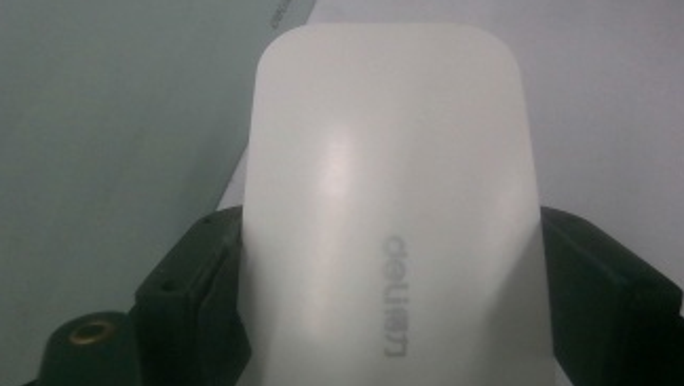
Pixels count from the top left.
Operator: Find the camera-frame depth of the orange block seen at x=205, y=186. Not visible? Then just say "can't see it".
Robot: can't see it
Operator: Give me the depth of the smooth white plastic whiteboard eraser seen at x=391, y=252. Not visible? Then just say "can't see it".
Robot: 8.3 centimetres
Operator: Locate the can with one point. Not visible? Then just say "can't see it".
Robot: can't see it
